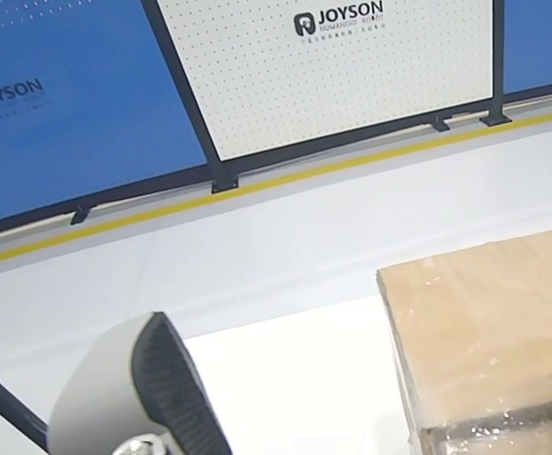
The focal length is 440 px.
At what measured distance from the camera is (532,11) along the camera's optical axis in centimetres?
208.7

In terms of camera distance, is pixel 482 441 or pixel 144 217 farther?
pixel 144 217

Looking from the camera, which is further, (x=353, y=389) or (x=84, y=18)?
(x=84, y=18)

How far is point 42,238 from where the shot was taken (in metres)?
2.39

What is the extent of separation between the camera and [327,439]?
0.33 meters

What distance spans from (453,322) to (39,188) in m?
2.47

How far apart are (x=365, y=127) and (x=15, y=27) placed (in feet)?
4.85

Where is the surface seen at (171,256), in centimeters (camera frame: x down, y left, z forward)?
(12.6, 42.2, 194.3)

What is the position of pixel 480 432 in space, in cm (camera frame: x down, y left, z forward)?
(5.8, -5.7, 10.9)

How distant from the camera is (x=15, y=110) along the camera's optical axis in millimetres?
2190

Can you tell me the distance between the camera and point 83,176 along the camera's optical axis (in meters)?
2.34

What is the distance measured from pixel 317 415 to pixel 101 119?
212.9 centimetres

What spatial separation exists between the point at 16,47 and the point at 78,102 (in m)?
0.27

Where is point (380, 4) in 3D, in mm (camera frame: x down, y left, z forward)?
(-989, -464, 2104)

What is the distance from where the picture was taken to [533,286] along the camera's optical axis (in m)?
0.17

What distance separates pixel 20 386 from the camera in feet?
4.87

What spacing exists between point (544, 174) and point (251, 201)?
4.313 ft

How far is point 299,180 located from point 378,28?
0.77 meters

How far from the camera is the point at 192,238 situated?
6.655 feet

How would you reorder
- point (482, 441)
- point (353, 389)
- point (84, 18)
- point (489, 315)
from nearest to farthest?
point (482, 441) → point (489, 315) → point (353, 389) → point (84, 18)

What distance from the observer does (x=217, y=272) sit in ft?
5.78

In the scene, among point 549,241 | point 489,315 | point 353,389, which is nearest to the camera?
point 489,315

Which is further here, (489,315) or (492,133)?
(492,133)
